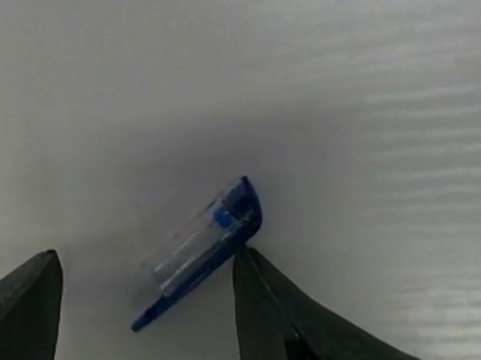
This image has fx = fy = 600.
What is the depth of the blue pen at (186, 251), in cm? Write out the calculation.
True size ≈ 1.3 cm
Endpoints: (173, 237), (210, 275)
Apparent size = √((210 − 173)² + (275 − 237)²) = 53 px
Distance = focal length × true size ÷ apparent size = 600 × 1.3 ÷ 53 = 14.7 cm
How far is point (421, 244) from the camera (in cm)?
14.0
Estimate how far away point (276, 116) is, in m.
0.141
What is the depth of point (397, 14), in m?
0.131
